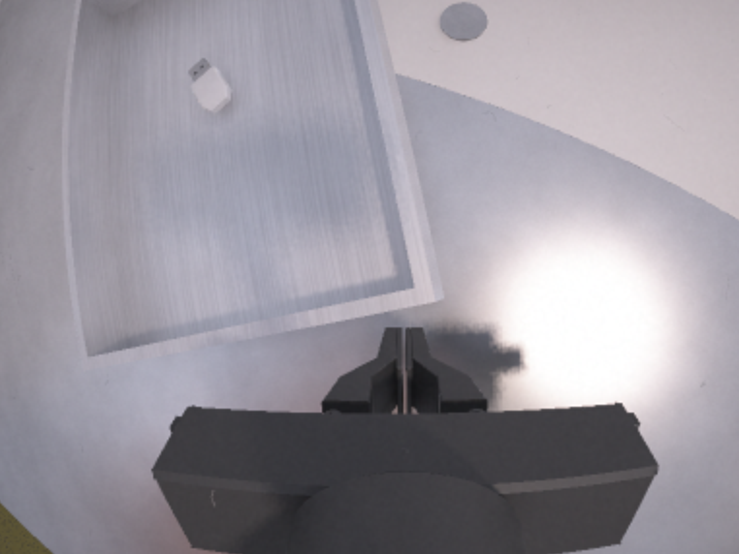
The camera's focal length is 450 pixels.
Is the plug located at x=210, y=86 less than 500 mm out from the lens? yes
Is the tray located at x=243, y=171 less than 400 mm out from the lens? yes
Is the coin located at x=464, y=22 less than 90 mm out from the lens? no
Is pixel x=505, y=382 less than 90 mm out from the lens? no
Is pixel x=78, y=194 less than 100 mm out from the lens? no
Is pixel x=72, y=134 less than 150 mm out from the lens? no
